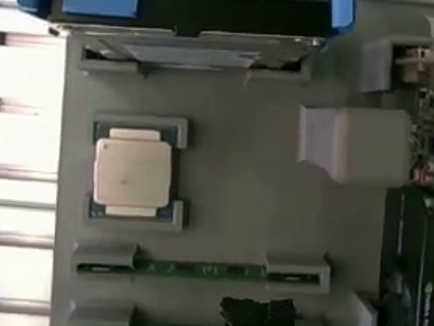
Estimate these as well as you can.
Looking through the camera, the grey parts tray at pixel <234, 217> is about 14.5 inches away.
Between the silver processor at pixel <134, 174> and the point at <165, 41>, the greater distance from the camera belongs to the silver processor at pixel <134, 174>.
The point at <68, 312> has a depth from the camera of 14.8 inches.
